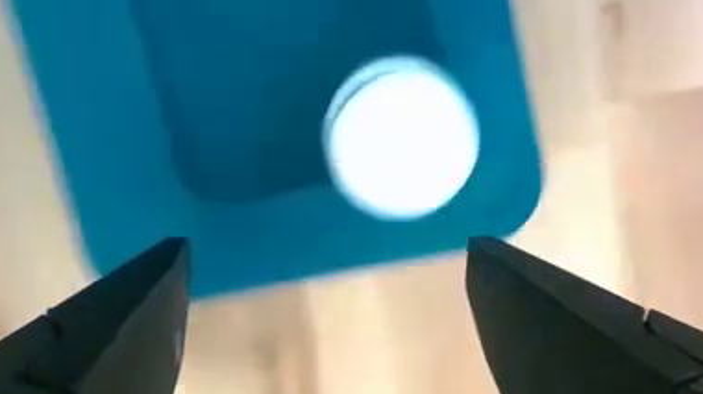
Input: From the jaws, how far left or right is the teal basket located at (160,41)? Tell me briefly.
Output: Approximately 57 millimeters left.
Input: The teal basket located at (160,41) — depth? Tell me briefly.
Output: 221 millimeters.
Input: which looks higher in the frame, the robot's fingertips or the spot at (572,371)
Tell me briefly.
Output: The robot's fingertips are higher in the frame.
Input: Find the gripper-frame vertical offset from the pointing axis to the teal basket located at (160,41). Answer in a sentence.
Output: Go 22 millimeters up.
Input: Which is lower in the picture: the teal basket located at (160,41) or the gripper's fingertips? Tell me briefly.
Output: The gripper's fingertips are lower in the picture.
